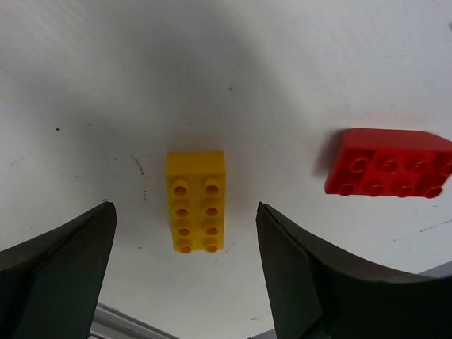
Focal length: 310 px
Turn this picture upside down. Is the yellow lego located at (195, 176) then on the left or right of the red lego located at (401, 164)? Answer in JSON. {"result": "right"}
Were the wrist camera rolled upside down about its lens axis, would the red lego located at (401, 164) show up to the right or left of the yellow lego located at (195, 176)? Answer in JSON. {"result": "left"}
